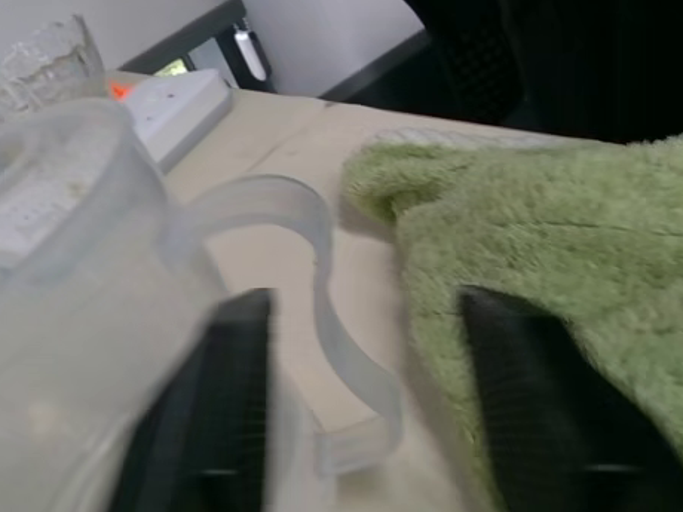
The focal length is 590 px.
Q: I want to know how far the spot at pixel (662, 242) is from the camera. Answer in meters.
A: 0.132
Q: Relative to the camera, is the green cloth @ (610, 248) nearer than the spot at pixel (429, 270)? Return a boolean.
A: True
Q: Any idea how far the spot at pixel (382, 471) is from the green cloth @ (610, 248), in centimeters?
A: 7.6
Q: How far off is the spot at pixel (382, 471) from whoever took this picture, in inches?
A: 5.8
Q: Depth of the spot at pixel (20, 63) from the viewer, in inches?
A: 18.9
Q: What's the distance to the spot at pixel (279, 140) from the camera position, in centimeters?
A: 34.2
